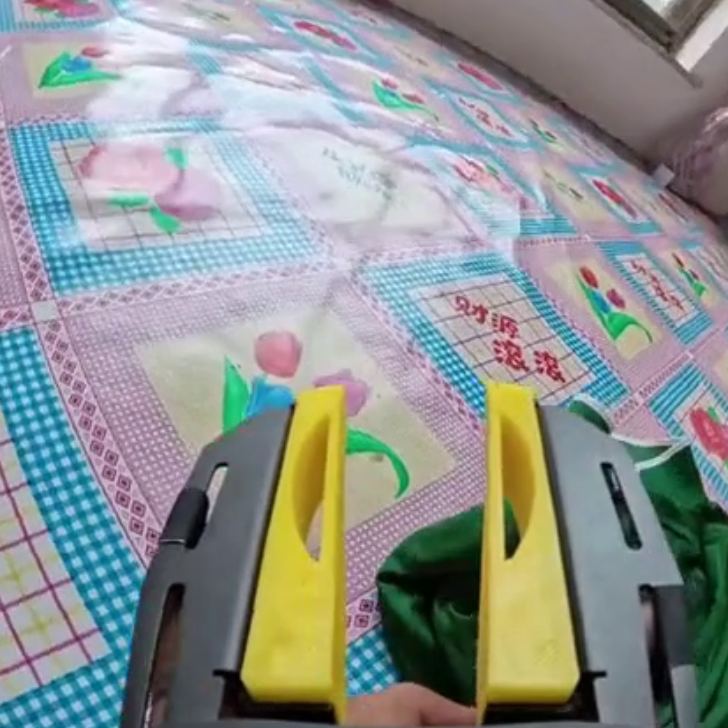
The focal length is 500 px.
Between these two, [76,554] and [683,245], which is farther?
[683,245]

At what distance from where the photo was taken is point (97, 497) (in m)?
0.287

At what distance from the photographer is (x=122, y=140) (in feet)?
1.725

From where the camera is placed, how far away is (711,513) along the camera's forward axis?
436 mm

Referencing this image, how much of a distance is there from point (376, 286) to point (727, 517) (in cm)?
47.2

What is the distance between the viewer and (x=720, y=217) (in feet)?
5.818

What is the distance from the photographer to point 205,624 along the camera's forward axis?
69 mm

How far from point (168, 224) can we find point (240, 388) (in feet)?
0.660

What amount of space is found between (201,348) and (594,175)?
121.4 cm

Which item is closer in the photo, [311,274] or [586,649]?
[586,649]

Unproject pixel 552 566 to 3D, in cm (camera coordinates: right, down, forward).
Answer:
(3.0, 3.3, 7.3)

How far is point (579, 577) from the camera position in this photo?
71mm

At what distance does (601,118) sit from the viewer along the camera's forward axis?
1675 millimetres

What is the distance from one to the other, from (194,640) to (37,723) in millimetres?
245

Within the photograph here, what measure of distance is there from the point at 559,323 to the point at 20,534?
2.061ft

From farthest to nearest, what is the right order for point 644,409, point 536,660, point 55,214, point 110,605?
point 644,409 > point 55,214 > point 110,605 > point 536,660

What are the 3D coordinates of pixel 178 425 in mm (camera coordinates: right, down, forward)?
(-132, 42, 340)

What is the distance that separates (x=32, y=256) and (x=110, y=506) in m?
0.240

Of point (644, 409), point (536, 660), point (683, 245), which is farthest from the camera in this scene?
point (683, 245)

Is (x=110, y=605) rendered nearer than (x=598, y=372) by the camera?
Yes

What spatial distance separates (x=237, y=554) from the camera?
79 mm

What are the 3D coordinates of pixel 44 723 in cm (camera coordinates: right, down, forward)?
(-17.8, 18.5, 19.3)

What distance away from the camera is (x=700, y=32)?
137.4 cm
